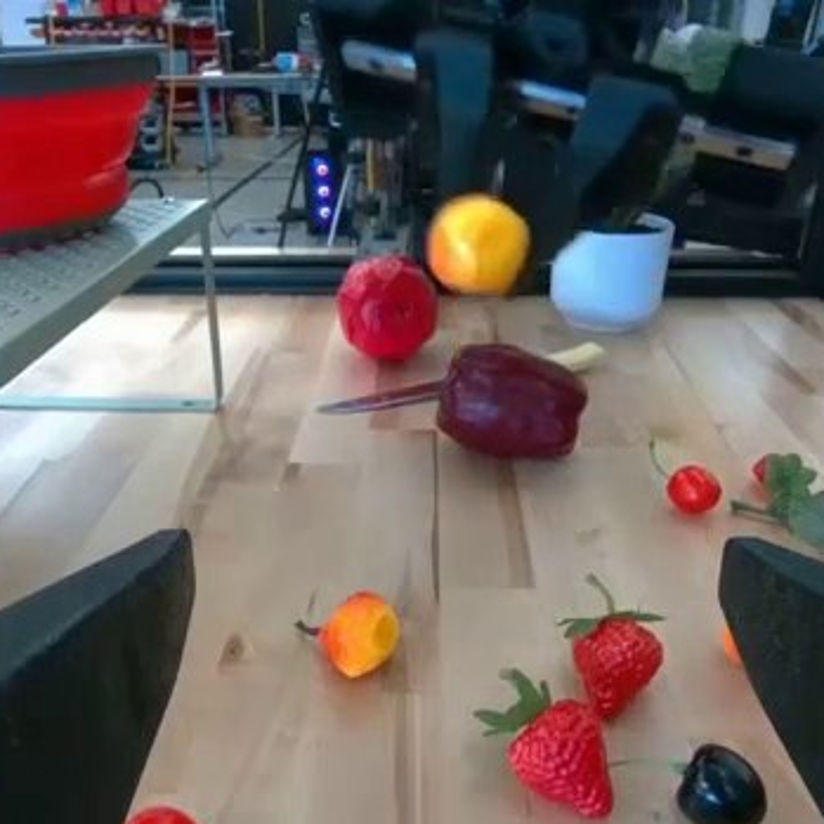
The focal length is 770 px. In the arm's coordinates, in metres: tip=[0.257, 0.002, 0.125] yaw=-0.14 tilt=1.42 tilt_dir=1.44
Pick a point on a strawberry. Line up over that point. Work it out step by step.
Strawberry: at (560, 768)
Spot straight below the gripper: below the picture
Offset right in the picture ≈ 0.041 m
Offset up in the picture ≈ 0.069 m
Picture right, in the arm's axes = (cos(yaw), sin(yaw)) = (cos(-0.14), sin(-0.14)) = (0.990, -0.140)
Picture up, in the arm's axes = (-sin(yaw), cos(yaw)) = (0.140, 0.990)
Move = offset right * picture right + offset up * picture up = 0.041 * (0.990, -0.140) + 0.069 * (0.140, 0.990) = (0.050, 0.063) m
New position = tip + move = (0.257, 0.002) + (0.050, 0.063) = (0.307, 0.065) m
Distance to move = sqrt(0.050^2 + 0.063^2) = 0.080 m
Lined up before moving (within 0.02 m)? 0.080 >= 0.02, so no
